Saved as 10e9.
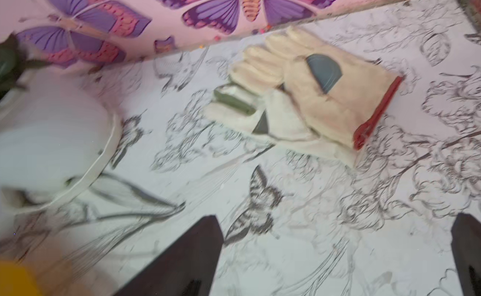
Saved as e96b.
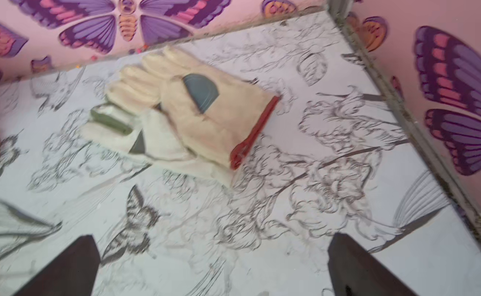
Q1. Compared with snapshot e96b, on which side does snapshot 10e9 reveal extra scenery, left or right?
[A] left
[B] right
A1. [A]

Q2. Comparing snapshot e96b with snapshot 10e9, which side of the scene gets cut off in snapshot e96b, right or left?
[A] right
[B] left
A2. [B]

